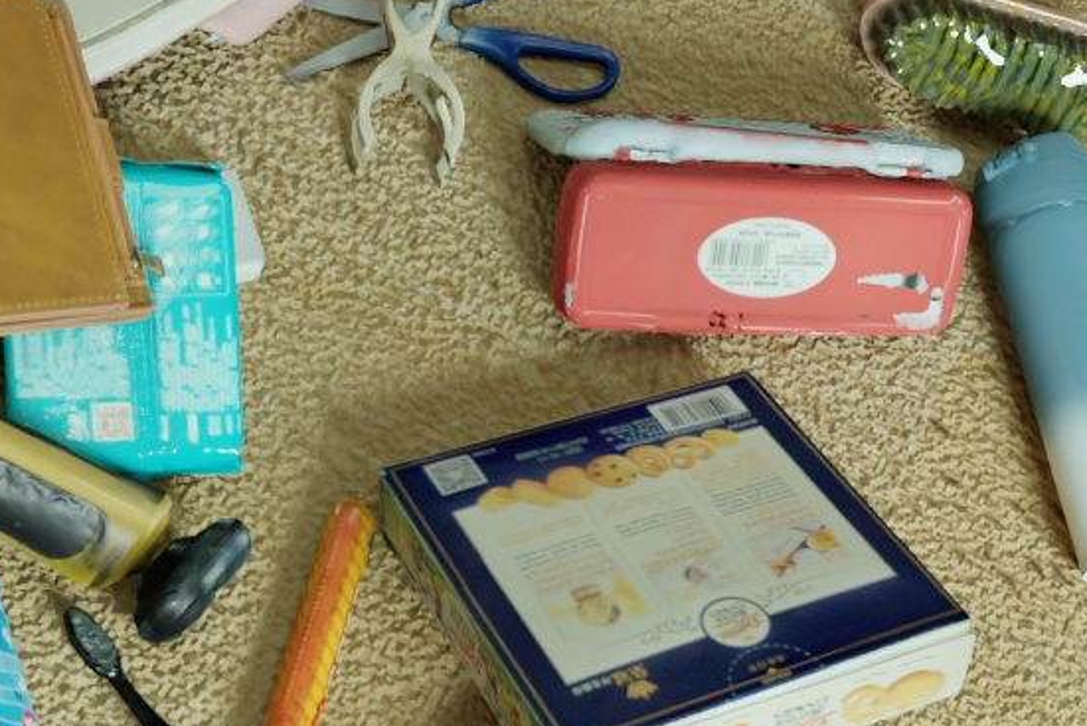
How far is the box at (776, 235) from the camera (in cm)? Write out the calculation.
Opposite edges: (555, 218), (969, 241)
True size ≈ 19.5 cm
Size in the image = √((969 − 555)² + (241 − 218)²) = 415 px
Focal length ≈ 1810 px
Depth = focal length × true size / size in the image = 1810 × 19.5 / 415 = 85.0 cm
